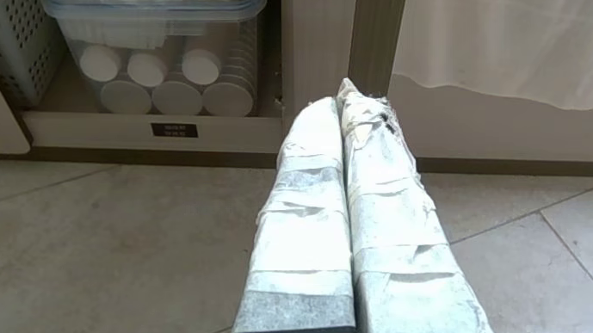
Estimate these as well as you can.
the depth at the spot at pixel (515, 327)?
77.6 cm, roughly.
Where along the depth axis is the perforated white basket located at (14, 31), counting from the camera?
The camera is 80.1 cm from the perforated white basket located at (14, 31).
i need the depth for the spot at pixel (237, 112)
Around 86.9 cm.
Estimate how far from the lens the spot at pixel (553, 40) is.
The camera is 68.9 cm from the spot at pixel (553, 40).
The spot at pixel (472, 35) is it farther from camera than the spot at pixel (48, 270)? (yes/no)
No
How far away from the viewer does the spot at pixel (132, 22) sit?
It's roughly 72.2 cm from the lens.
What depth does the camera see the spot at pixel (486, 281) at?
The camera is 81.8 cm from the spot at pixel (486, 281).
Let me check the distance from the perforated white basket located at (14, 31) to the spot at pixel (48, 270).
Around 35.4 cm.
